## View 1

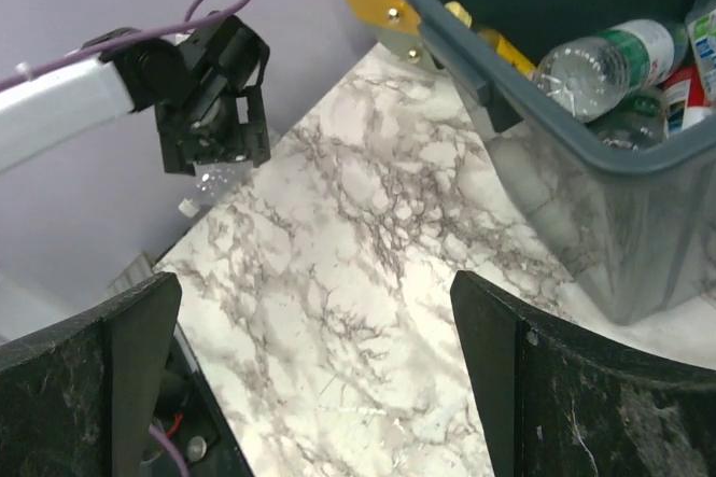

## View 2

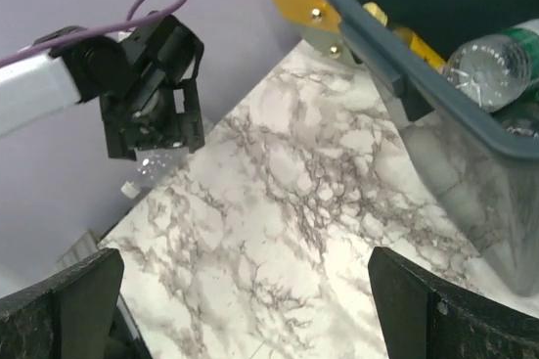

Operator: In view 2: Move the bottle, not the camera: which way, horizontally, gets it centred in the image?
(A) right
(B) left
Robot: B
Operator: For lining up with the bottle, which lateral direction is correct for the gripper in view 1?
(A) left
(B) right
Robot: B
